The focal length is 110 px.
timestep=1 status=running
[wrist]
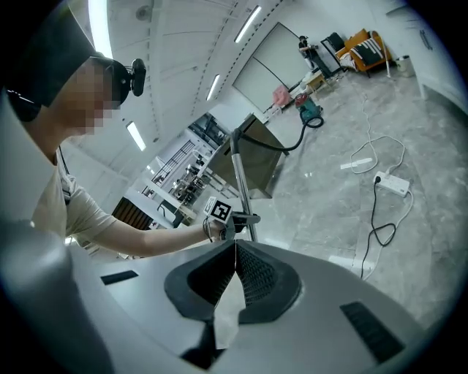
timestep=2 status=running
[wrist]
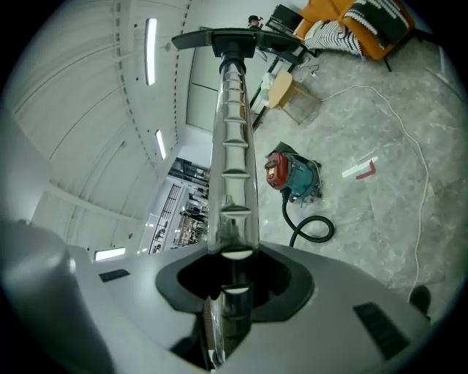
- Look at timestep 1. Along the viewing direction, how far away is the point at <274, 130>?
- 2.93 metres
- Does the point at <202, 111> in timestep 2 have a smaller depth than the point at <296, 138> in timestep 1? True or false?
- false
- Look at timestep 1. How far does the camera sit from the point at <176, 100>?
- 2.63 metres
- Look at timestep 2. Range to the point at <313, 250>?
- 0.67 metres
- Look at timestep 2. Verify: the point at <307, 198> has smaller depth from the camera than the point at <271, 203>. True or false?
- true
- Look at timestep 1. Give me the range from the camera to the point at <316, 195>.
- 0.74 metres
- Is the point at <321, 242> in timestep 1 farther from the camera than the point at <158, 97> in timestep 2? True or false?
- false
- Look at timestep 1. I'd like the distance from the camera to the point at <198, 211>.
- 3.73 metres
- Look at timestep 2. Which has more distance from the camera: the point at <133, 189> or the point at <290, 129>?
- the point at <133, 189>
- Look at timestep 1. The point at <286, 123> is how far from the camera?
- 2.48 metres
